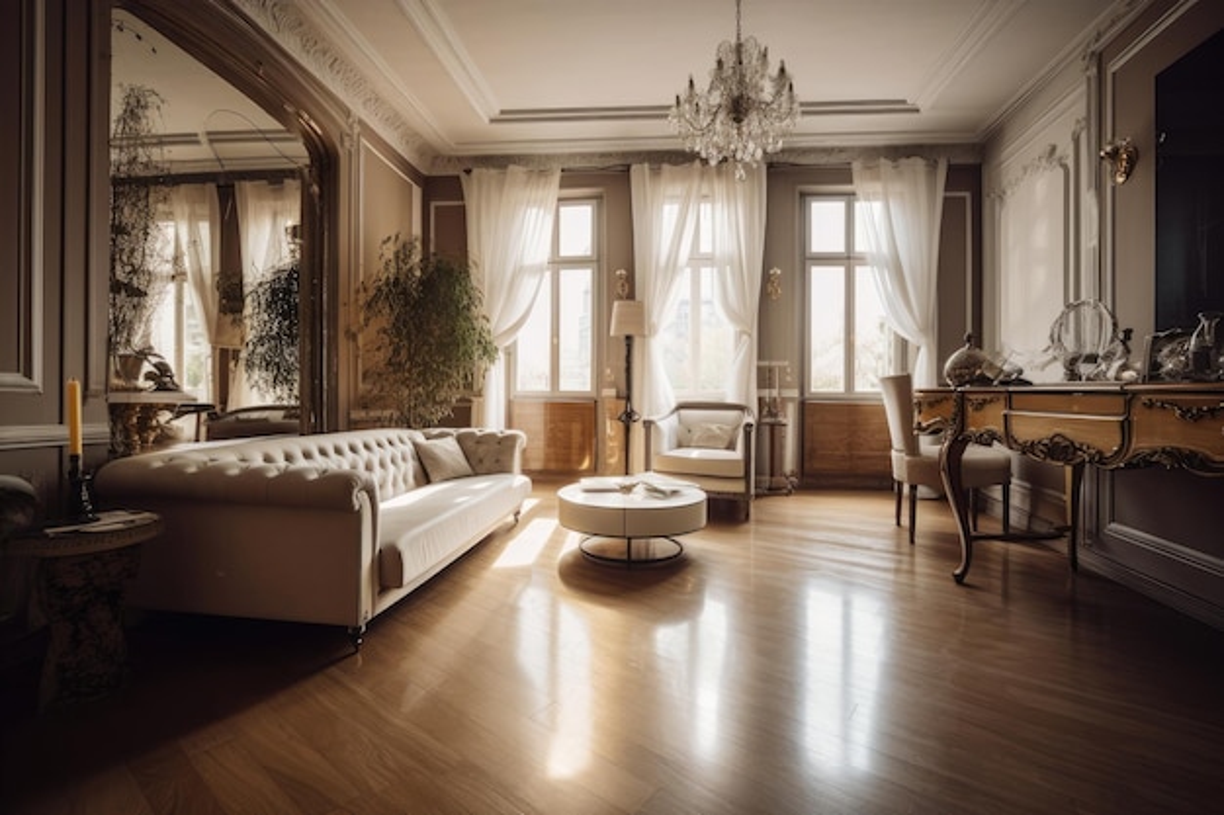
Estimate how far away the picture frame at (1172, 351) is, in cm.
217.0
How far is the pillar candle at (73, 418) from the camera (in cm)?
162.8
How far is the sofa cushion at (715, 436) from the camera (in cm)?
414.8
